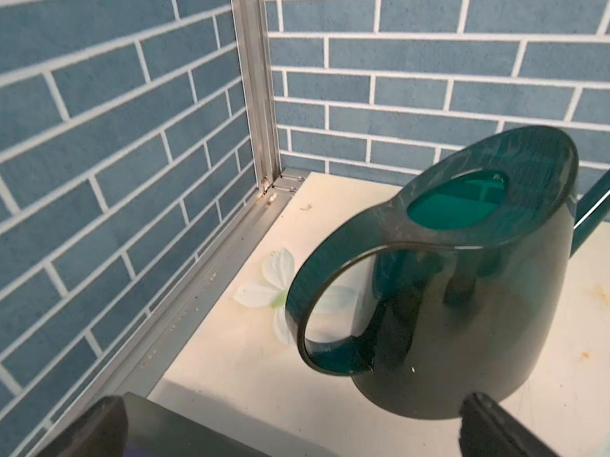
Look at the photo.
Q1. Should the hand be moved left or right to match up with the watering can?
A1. right

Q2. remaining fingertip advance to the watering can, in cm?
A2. 9.1

